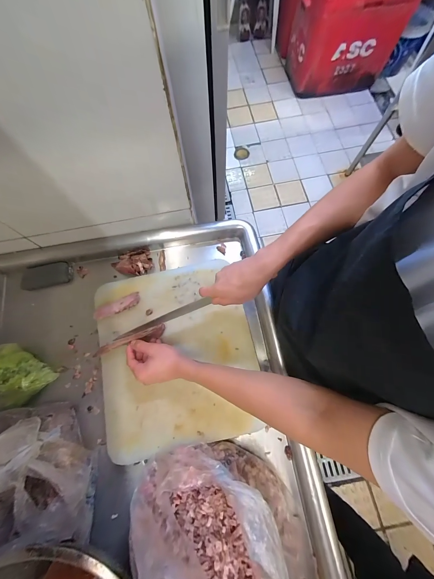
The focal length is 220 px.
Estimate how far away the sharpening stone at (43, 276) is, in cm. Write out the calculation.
Endpoints: (20, 283), (73, 272)
True size ~ 14.1 cm
Size in pixels = sqrt((73 - 20)**2 + (283 - 272)**2) = 54 px
Depth = focal length * true size / size in pixels = 220 * 14.1 / 54 = 57.4 cm
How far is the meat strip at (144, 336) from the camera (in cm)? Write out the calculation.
Endpoints: (94, 356), (164, 330)
True size ~ 16.7 cm
Size in pixels = sqrt((164 - 94)**2 + (356 - 330)**2) = 75 px
Depth = focal length * true size / size in pixels = 220 * 16.7 / 75 = 49.0 cm
